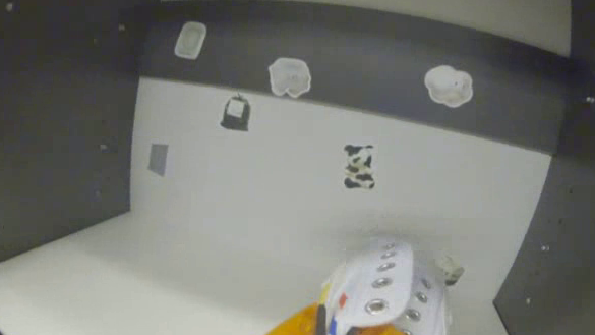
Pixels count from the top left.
(1) Which is more close to camera, the white shoe seen at (391, 294) or the spot at pixel (112, 187)? Reply in plain English.
Solution: The white shoe seen at (391, 294), by the look of it.
(2) Find out if the spot at pixel (262, 179) is farther than 80 cm from the camera
Write 1 for yes and 0 for no.
Solution: 0
(3) I'd like the distance from the camera to the back panel seen at (330, 201). Answer in centimetres. Reply in plain English.
Solution: Depth: 34.3 cm.
(4) Along the viewing direction, how far away is the spot at pixel (272, 77)? Answer in centimetres. Reply in plain English.
Solution: Somewhere near 32.8 cm.
(5) At what distance from the camera does the spot at pixel (282, 222) appear? Answer in centimetres. Reply in plain English.
Solution: Close to 36.2 cm.
(6) So how far away from us is the spot at pixel (339, 232) in this picture? Answer in centimetres. Reply in plain English.
Solution: The depth is 34.7 cm.
